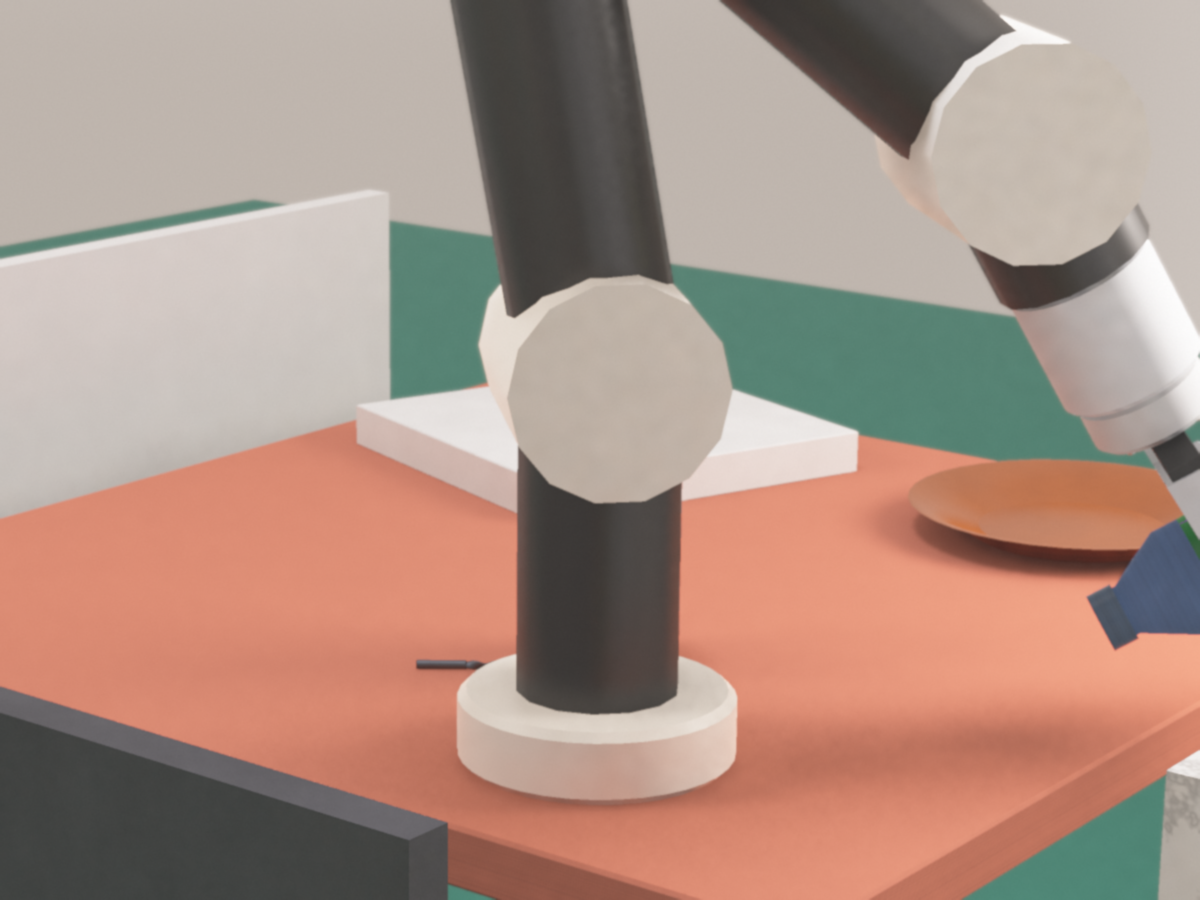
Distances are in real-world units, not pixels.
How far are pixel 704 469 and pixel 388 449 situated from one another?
22.2 cm

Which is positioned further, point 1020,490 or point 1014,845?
point 1020,490

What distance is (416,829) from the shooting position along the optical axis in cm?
99.0

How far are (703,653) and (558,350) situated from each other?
0.311m

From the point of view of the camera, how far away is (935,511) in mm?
1784

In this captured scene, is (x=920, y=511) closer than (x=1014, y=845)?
No

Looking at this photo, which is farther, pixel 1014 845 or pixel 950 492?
pixel 950 492

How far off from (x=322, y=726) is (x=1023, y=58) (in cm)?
46.7

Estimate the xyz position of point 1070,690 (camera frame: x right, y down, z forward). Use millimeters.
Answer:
(240, 123, 1516)

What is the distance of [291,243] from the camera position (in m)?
2.176

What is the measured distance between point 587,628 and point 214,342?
2.727ft

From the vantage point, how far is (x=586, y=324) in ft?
4.278

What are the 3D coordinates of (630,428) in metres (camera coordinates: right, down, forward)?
(0.014, -0.010, 1.319)

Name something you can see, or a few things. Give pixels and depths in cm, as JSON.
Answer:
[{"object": "plate", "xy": [1050, 507], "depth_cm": 183.8}]

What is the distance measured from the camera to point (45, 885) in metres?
1.099

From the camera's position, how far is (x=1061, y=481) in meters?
1.867

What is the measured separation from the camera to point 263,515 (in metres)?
1.812

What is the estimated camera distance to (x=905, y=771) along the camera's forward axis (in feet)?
4.595
